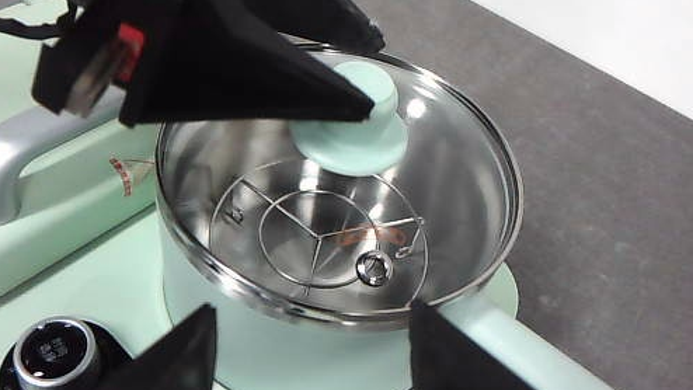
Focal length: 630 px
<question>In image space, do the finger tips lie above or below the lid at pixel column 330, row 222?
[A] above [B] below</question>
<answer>B</answer>
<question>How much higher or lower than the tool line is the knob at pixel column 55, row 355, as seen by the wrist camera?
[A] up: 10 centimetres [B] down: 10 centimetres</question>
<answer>B</answer>
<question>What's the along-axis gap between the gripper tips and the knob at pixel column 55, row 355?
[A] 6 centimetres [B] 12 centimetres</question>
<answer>B</answer>
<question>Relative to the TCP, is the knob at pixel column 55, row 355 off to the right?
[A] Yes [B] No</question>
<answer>B</answer>
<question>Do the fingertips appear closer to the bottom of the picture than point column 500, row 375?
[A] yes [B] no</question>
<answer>B</answer>
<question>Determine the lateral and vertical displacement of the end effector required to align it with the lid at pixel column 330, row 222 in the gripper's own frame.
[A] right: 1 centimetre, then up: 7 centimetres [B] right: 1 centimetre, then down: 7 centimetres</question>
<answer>B</answer>
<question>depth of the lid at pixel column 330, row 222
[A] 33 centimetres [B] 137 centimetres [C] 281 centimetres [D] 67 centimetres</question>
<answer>A</answer>
